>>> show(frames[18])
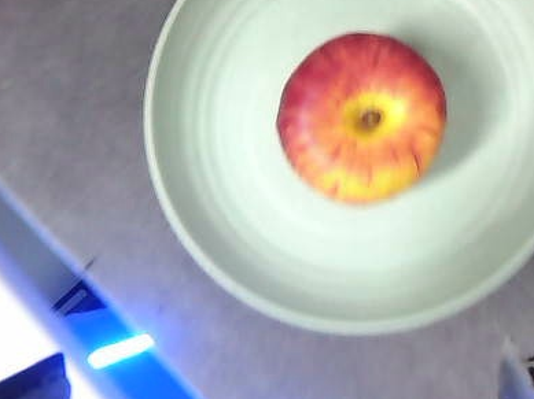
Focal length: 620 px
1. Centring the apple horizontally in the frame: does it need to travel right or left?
left
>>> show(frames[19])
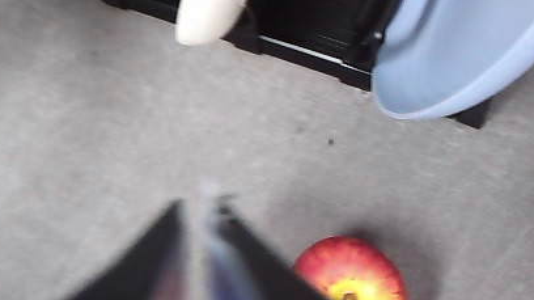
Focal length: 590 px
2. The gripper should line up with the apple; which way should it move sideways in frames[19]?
right
